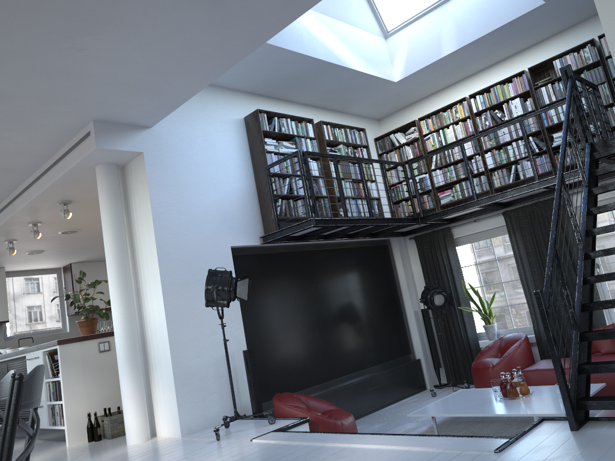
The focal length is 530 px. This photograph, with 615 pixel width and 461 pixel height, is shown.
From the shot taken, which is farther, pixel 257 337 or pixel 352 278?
pixel 352 278

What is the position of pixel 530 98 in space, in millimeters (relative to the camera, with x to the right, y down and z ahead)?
(3023, -1497, 7211)

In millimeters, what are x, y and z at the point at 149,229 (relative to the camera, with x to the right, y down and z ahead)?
(-1709, 221, 5747)

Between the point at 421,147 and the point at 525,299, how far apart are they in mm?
2738

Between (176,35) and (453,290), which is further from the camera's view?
(453,290)

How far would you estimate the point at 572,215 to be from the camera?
410cm

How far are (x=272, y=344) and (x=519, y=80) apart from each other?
4.85 metres

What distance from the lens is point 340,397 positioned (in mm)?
6969

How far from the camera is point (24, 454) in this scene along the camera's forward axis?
1222mm

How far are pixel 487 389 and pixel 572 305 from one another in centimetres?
301

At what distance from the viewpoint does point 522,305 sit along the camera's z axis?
302 inches

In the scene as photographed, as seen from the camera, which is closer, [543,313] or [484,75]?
[543,313]

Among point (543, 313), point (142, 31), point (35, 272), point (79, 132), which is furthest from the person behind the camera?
point (35, 272)

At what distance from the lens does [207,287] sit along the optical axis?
5.17 metres

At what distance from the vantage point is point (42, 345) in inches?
259

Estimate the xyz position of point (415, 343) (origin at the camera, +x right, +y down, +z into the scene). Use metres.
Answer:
(1.72, 2.14, 8.48)

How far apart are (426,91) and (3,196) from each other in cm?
642

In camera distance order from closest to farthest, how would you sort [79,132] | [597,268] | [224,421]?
[224,421] < [79,132] < [597,268]

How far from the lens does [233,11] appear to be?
410 centimetres

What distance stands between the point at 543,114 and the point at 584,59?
0.81 m

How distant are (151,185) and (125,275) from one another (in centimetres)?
101

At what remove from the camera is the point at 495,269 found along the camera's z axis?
7.97 meters

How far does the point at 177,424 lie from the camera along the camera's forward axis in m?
5.33
